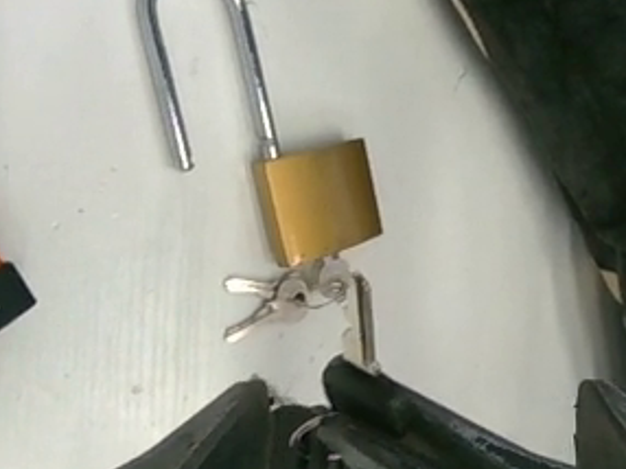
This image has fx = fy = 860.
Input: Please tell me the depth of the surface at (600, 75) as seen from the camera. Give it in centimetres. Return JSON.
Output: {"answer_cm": 40.1}
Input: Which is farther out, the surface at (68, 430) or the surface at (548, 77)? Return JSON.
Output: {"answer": "surface at (548, 77)"}
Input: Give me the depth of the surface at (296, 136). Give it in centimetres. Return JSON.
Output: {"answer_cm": 37.6}
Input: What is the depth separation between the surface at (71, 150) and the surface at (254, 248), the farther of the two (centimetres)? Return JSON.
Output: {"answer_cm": 5.0}
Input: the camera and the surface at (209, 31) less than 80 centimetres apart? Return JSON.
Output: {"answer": true}
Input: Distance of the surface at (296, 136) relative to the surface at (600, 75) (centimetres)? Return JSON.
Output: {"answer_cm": 15.1}
